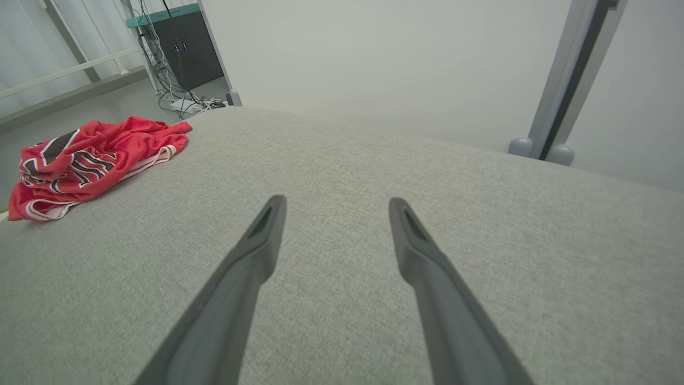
**Question:** Next: the garment near (91, 161) or the spot at (95, 100), which is closer to the camera? Answer in JSON.
**Answer:** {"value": "garment near (91, 161)"}

**Question:** Is the spot at (329, 22) at less than 2000 millimeters from the camera? Answer in JSON.
**Answer:** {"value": true}

**Question:** From the camera, how far is the spot at (489, 262)? [mm] Answer in JSON.
**Answer:** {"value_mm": 177}

